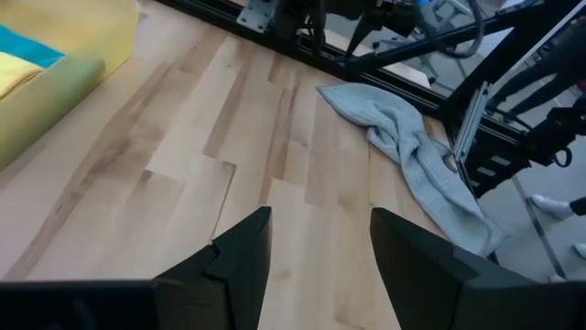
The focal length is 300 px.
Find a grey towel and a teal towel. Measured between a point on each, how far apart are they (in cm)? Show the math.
Grey towel: at (375, 109), depth ~ 46.8 cm
Teal towel: at (19, 46), depth ~ 31.9 cm
Gap in the image plane ~ 42.8 cm
Depth gap = 46.8 - 31.9 = 14.9 cm
Total distance = sqrt(gap in the image plane**2 + depth gap**2) = sqrt(42.8**2 + 14.9**2) = 45.3 cm
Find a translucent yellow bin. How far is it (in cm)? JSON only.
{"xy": [86, 27], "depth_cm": 39.0}
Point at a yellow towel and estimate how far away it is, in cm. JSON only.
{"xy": [19, 71], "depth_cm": 26.2}
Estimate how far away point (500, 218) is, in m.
1.86
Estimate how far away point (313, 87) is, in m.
0.50
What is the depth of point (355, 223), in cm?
35.9
